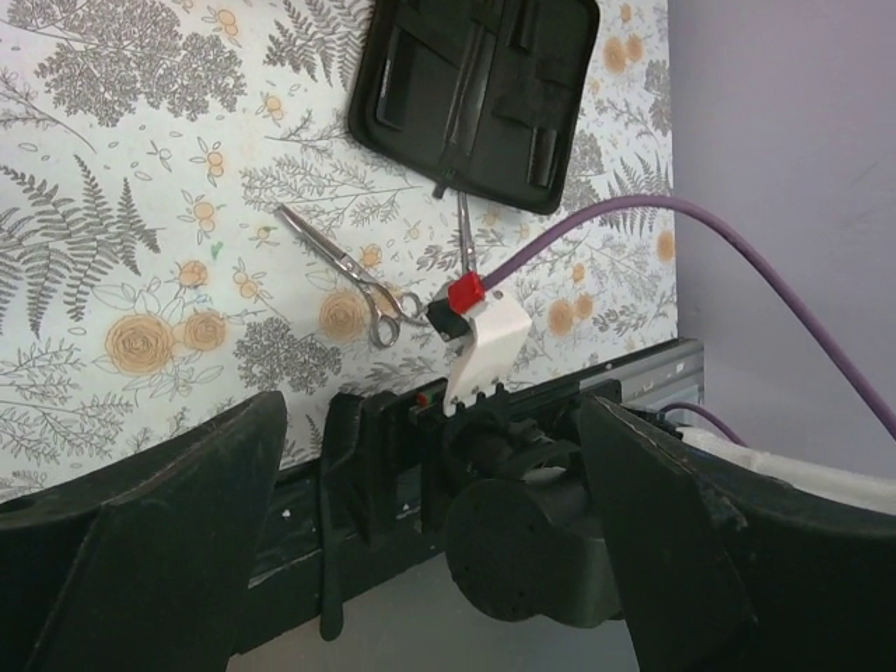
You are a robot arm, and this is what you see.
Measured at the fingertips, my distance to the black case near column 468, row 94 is 16 inches.
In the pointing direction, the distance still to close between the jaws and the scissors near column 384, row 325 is 9 inches.
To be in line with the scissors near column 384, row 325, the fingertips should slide 2 inches left.
